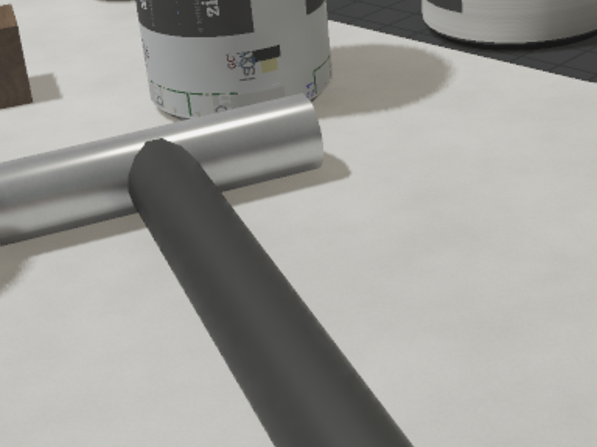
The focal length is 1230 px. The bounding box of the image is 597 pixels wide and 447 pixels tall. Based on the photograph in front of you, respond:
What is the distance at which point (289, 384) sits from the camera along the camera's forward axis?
274mm

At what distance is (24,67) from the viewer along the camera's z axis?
50.3 cm

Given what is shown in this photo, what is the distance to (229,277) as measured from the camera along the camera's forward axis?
1.039ft

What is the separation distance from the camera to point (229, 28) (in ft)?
1.46

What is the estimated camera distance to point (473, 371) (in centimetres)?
31.3

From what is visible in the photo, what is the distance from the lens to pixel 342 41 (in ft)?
1.77

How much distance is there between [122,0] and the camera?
626mm
